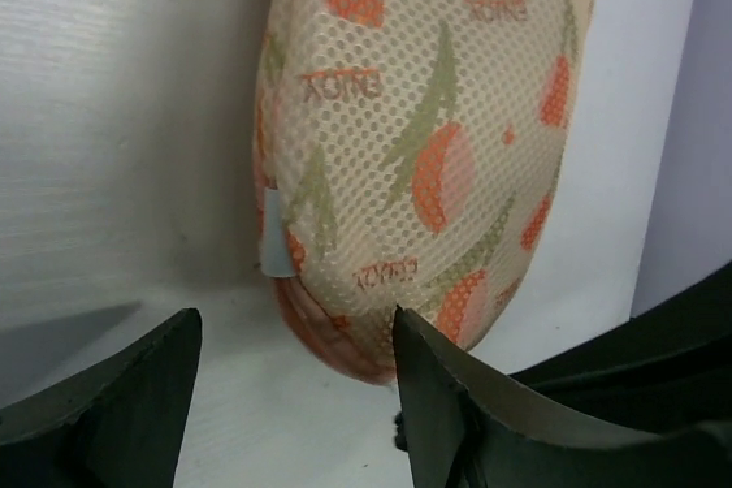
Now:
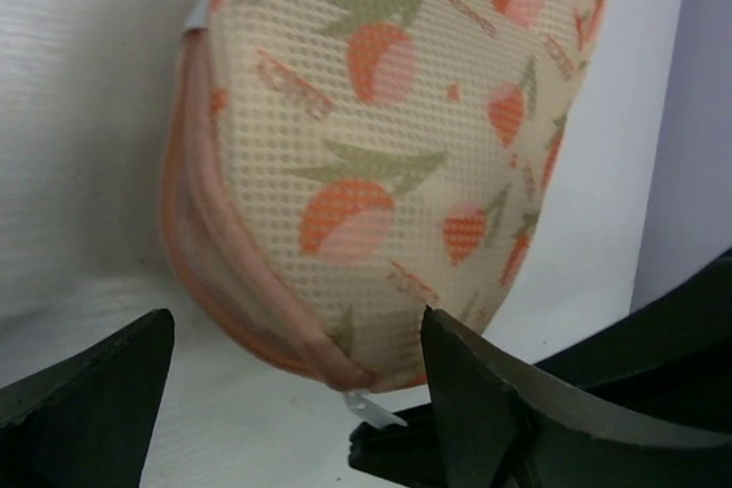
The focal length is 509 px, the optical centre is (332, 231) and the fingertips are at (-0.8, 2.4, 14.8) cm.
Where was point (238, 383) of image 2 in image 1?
[286, 371]
